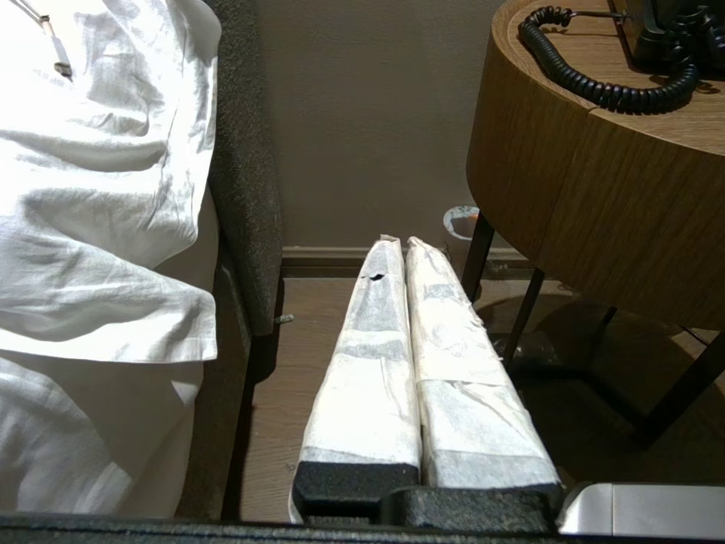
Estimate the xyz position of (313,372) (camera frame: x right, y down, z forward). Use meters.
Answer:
(-0.093, 0.188, 0.915)

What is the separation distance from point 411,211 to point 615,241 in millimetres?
596

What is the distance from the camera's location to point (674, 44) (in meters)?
0.40

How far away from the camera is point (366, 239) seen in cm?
103.1

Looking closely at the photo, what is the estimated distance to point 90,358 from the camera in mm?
278

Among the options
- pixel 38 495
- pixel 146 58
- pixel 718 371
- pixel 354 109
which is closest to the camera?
pixel 38 495

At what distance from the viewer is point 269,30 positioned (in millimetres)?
705

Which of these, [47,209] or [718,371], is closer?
[47,209]

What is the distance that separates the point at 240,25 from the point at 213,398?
1.463 feet

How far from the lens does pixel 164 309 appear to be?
0.31 meters

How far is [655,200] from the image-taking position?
36.1 cm

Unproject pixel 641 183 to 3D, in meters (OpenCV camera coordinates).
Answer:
(0.205, -0.065, 0.360)

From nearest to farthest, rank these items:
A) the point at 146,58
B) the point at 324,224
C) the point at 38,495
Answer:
the point at 38,495, the point at 146,58, the point at 324,224

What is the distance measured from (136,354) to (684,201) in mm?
385

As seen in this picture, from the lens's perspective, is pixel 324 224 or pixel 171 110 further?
pixel 324 224

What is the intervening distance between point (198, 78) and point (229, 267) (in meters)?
0.29

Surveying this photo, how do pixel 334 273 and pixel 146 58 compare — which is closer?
pixel 146 58

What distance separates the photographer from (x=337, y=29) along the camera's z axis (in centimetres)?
70.9

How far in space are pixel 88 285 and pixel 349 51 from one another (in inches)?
22.94

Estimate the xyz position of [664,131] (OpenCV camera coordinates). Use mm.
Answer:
(212, -98, 344)

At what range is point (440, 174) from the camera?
91.2cm

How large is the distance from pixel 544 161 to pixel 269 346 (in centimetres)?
66.2

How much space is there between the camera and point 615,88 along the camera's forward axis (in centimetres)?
36.6
